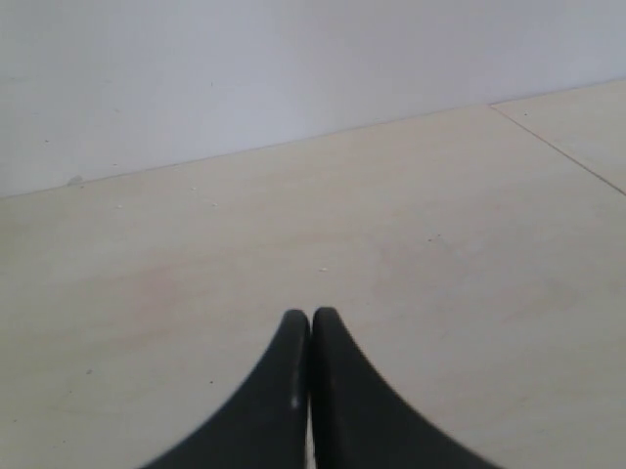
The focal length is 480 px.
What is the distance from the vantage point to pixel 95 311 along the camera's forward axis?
436 mm

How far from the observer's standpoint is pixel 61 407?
1.148 ft

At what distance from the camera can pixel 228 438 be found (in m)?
0.066

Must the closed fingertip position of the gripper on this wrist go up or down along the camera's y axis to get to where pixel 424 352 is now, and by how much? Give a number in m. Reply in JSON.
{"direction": "down", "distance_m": 0.069}

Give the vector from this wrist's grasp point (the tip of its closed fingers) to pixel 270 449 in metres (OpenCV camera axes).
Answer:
(-0.005, -0.001, -0.058)

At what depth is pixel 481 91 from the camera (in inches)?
28.25

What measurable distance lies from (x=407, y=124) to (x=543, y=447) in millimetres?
501

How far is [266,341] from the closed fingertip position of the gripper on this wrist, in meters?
0.269

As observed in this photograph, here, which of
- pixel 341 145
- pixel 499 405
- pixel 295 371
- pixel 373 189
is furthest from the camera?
pixel 341 145

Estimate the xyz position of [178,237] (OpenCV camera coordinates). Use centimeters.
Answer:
(-14.4, 2.8, 52.2)

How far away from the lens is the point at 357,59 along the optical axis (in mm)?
655

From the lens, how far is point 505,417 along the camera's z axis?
0.299 meters

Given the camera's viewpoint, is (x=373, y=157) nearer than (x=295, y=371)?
No

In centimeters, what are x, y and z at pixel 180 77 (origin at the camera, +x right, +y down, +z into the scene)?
(-16.9, -17.3, 62.3)

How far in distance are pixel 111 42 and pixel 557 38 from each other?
60.3cm

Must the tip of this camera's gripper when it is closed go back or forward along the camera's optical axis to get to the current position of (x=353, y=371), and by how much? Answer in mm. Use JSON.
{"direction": "back", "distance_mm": 34}

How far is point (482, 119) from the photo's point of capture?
0.686 m

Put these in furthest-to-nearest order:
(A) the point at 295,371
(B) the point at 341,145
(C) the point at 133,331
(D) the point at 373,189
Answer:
(B) the point at 341,145, (D) the point at 373,189, (C) the point at 133,331, (A) the point at 295,371

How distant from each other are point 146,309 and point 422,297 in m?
0.240

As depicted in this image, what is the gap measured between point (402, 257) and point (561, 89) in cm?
47.7

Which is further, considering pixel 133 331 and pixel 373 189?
pixel 373 189

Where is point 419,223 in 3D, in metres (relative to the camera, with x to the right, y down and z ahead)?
(0.108, 0.011, 0.488)

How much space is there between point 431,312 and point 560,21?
525 mm

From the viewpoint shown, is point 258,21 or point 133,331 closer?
point 133,331

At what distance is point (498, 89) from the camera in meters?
0.721

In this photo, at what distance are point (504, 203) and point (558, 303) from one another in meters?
0.148

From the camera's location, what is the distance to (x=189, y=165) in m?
0.682
